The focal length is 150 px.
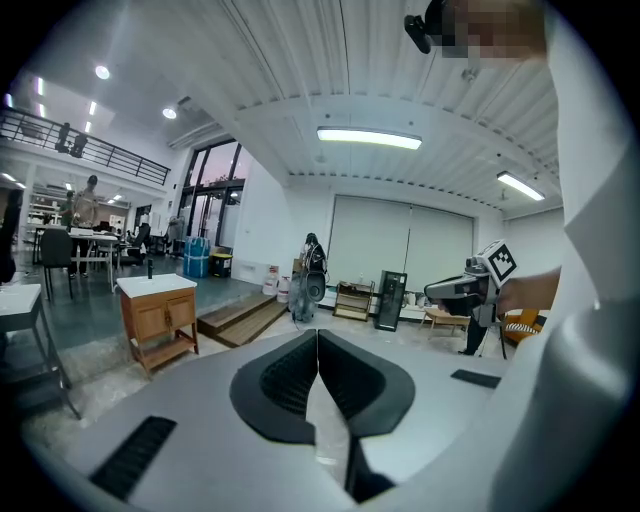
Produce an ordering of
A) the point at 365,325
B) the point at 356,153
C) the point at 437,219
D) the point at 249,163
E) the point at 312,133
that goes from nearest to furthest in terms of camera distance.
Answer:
the point at 312,133 < the point at 356,153 < the point at 365,325 < the point at 437,219 < the point at 249,163

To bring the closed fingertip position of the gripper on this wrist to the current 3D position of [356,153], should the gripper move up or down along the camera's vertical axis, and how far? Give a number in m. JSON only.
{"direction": "up", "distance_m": 1.832}

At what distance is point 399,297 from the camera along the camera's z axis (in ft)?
8.14

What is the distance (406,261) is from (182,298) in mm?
3810

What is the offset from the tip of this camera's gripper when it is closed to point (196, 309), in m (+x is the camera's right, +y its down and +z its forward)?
(-1.572, 0.613, 1.448)

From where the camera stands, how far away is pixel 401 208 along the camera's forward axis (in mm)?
3194

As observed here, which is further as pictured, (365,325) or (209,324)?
(365,325)

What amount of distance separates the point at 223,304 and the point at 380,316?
266.4 centimetres

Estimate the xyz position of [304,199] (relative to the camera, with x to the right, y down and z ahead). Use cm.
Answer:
(-34.2, -136.3, 339.3)

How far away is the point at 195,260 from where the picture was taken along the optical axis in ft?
9.34

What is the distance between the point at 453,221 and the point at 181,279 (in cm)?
510.5

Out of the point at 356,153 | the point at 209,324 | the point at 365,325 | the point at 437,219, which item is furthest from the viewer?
the point at 437,219

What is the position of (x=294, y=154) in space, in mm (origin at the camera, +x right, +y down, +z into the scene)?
(-456, -1916, 2464)

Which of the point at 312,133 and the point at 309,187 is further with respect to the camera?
the point at 309,187

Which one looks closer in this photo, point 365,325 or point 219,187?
point 365,325

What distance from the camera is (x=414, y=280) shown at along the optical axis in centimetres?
308.4

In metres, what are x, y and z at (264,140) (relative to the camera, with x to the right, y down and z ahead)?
(-0.895, -1.925, 2.031)

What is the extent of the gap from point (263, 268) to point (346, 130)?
300.0 centimetres

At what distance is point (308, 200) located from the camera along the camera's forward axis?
133.06 inches

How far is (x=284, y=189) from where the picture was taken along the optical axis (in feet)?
11.42

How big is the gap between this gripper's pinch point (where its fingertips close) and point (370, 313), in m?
3.36

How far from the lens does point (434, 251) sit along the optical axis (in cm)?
302.8

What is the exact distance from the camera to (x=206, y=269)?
10.179 ft

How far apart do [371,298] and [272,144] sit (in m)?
3.49

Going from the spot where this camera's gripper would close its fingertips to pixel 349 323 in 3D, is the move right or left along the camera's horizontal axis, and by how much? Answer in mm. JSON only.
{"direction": "right", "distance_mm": 565}

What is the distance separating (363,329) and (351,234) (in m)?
2.01

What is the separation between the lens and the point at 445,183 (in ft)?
7.95
